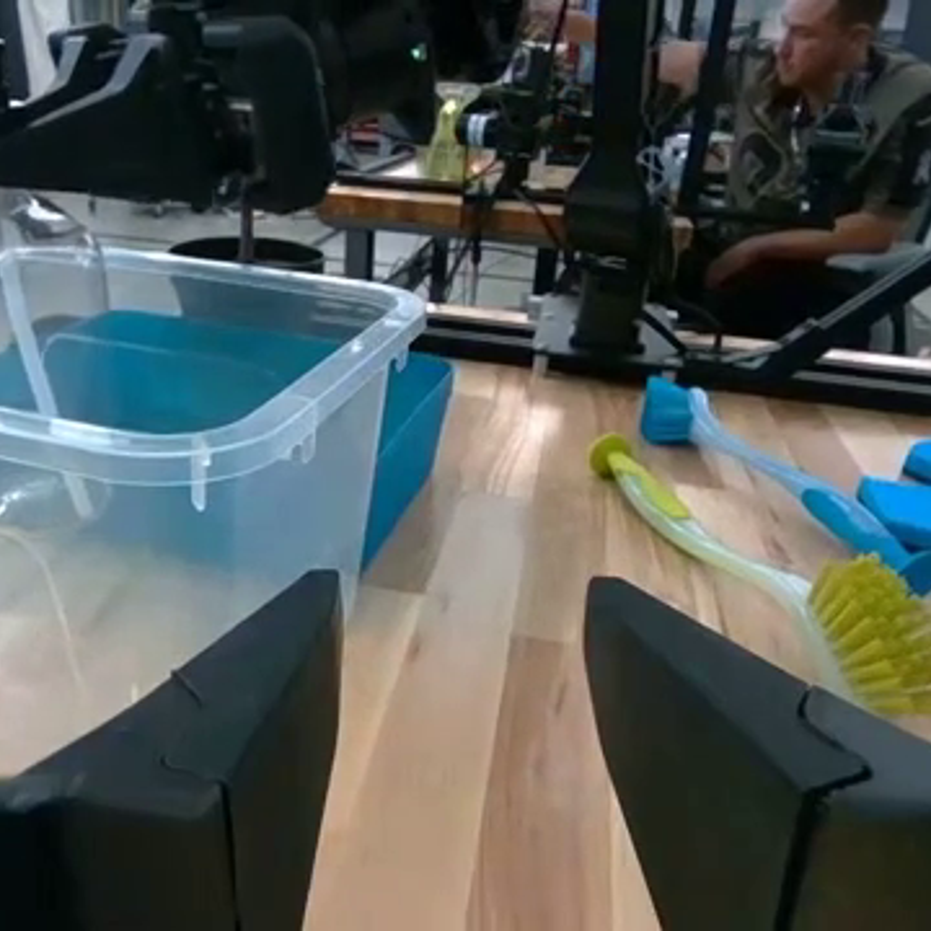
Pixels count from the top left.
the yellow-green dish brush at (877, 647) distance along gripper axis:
19.8 cm
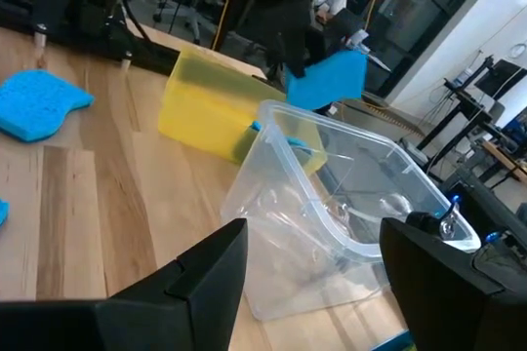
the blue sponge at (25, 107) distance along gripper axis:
22.3 cm
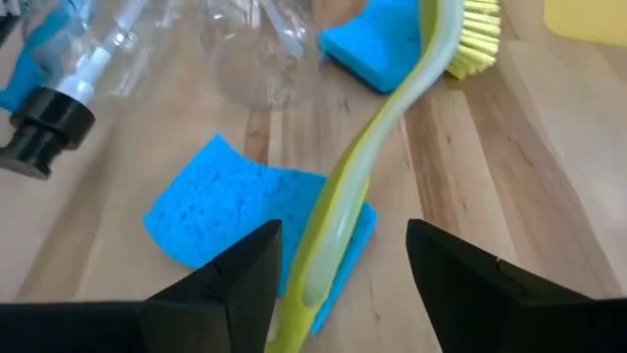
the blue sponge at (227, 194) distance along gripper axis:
5.6 cm
